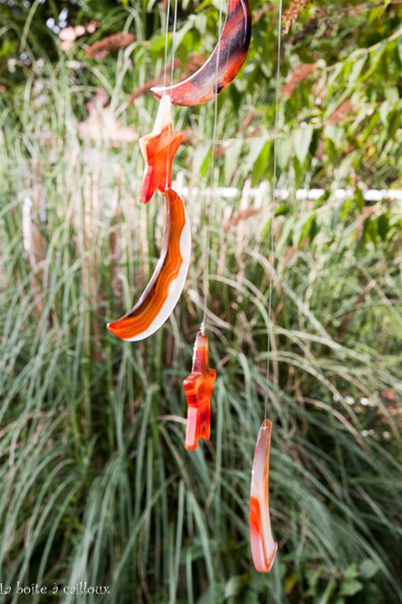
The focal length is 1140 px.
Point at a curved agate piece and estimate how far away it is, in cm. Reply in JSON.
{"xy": [262, 503], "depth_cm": 43.9}
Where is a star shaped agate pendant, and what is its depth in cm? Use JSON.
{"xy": [198, 393], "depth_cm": 44.1}
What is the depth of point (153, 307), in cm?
42.6
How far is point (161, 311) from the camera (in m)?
0.426
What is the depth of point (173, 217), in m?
0.432
